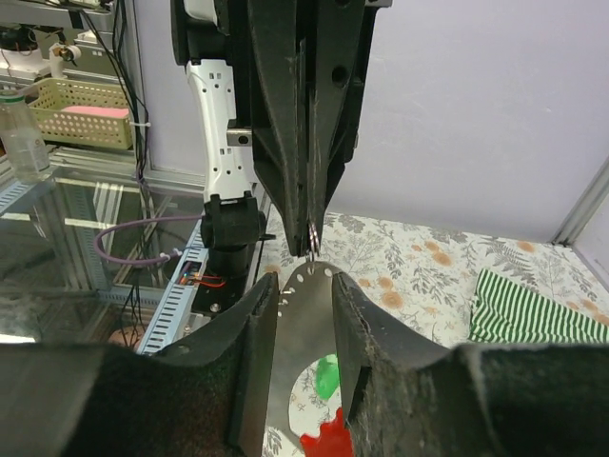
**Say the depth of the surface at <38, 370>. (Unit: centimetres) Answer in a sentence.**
From the viewpoint of this photo, the surface at <38, 370> is 3.3 centimetres away.

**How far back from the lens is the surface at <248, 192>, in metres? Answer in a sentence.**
From where the picture was taken, the surface at <248, 192> is about 0.535 metres away.

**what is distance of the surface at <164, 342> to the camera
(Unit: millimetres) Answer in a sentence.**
The surface at <164, 342> sits 501 millimetres from the camera.

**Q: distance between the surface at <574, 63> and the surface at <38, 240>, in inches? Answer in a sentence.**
The real-world distance between the surface at <574, 63> and the surface at <38, 240> is approximately 40.0 inches.

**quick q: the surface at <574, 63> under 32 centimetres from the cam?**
No.

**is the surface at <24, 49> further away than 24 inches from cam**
Yes.

